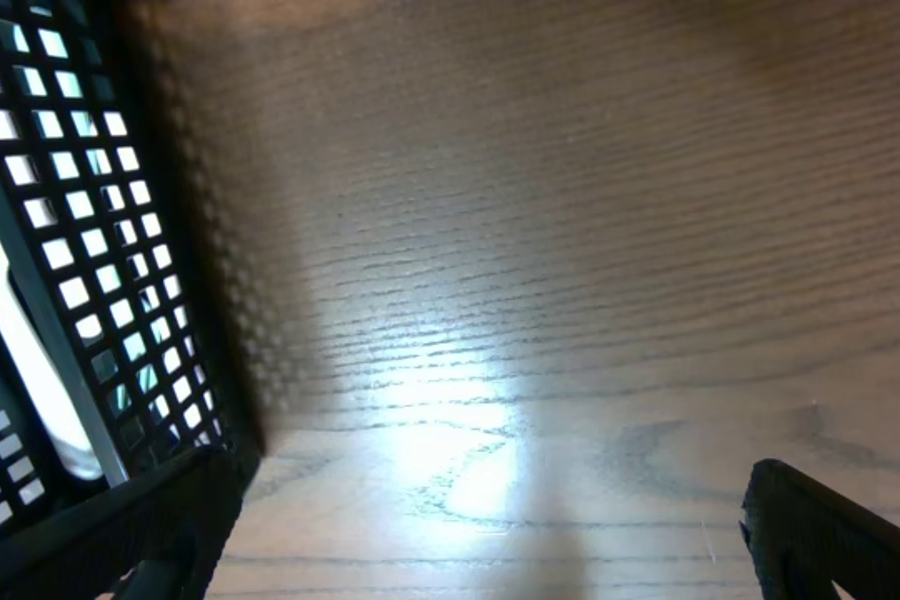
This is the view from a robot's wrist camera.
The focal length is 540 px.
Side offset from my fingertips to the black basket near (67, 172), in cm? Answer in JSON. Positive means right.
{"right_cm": -13.0}
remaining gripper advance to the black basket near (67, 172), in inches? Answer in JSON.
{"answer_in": 3.7}
